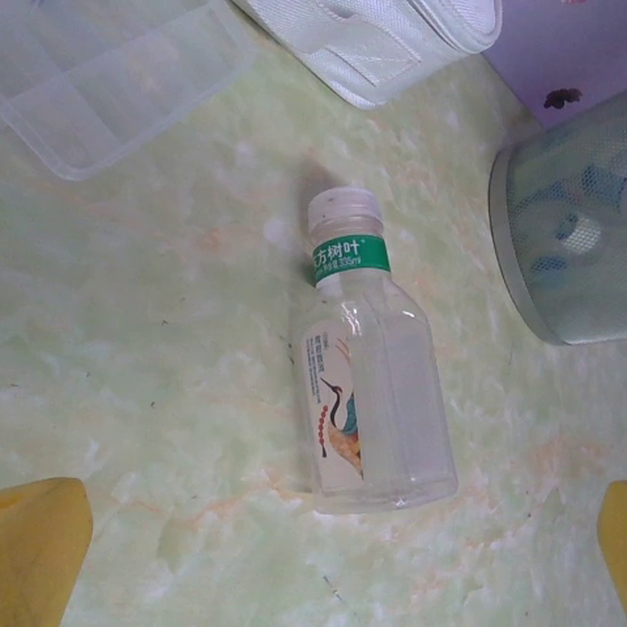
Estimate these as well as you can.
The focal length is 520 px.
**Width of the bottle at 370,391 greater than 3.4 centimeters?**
Yes.

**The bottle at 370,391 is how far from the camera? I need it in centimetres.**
22.9

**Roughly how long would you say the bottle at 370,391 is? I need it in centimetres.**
15.9

